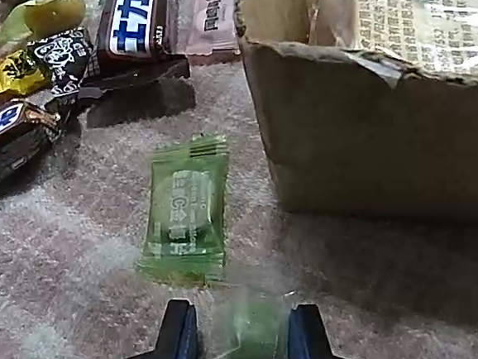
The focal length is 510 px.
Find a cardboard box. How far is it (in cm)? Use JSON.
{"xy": [358, 135], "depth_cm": 11.0}
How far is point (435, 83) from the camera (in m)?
0.087
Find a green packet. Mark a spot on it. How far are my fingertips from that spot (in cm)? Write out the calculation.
Where the fingertips would meet: at (240, 329), depth ~ 12.9 cm
Green packet: at (188, 176), depth ~ 16.0 cm
Forward = object depth - fingertip depth = 16.0 - 12.9 = 3.1 cm
Right of the fingertips ~ -1.6 cm
Down from the fingertips ~ -4.0 cm
Distance = sqrt(forward**2 + right**2 + down**2) = sqrt(3.1**2 + (-1.6)**2 + (-4.0)**2) = 5.3 cm
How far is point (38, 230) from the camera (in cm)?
16.0
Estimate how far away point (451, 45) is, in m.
0.119
